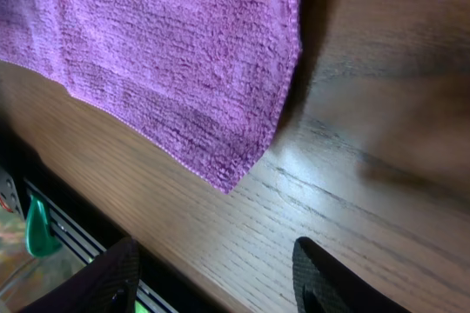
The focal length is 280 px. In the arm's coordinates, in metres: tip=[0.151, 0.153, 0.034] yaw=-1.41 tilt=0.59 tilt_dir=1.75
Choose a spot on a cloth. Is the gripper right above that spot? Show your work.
Cloth: at (181, 64)
Where the gripper would land: (273, 191)
Offset right in the image ≈ -0.050 m
Offset up in the image ≈ 0.054 m
Image right, in the arm's axes = (cos(yaw), sin(yaw)) = (cos(-1.41), sin(-1.41)) = (0.160, -0.987)
Image up, in the arm's axes = (-sin(yaw), cos(yaw)) = (0.987, 0.160)
Move = offset right * image right + offset up * image up = -0.050 * (0.160, -0.987) + 0.054 * (0.987, 0.160) = (0.045, 0.058) m
Target = tip + move = (0.151, 0.153) + (0.045, 0.058) = (0.196, 0.211) m
Length of the move = sqrt(0.045^2 + 0.058^2) = 0.073 m
Lined up (within 0.02 m)? 0.073 >= 0.02, so no
